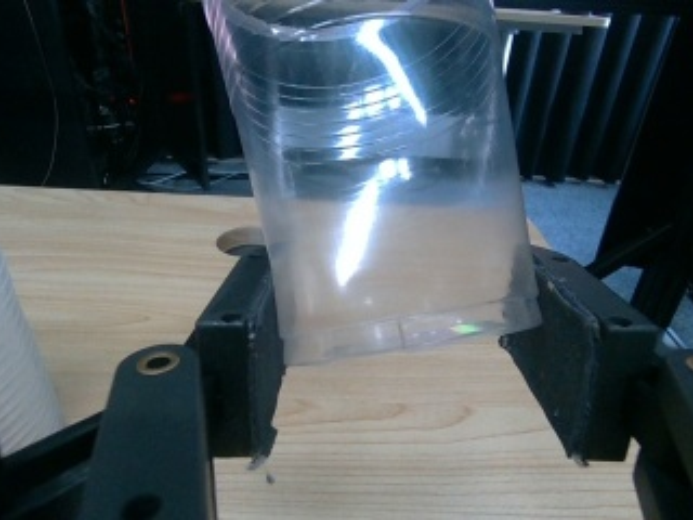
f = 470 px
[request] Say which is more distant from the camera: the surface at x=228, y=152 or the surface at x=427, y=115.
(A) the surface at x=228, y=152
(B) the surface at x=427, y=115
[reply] (A)
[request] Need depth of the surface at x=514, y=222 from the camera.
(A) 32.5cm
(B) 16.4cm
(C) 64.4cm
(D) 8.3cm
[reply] (D)
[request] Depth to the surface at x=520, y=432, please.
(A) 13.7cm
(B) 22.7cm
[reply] (B)
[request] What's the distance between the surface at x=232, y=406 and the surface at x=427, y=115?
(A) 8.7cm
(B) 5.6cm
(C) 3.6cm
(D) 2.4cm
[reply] (B)
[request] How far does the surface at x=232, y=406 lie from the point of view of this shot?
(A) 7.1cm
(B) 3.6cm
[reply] (A)
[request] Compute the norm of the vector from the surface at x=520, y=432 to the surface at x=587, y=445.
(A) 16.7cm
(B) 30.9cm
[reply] (A)
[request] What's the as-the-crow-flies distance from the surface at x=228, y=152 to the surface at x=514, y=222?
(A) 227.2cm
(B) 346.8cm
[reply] (A)
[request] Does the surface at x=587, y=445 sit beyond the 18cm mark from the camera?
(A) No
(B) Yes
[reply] (A)
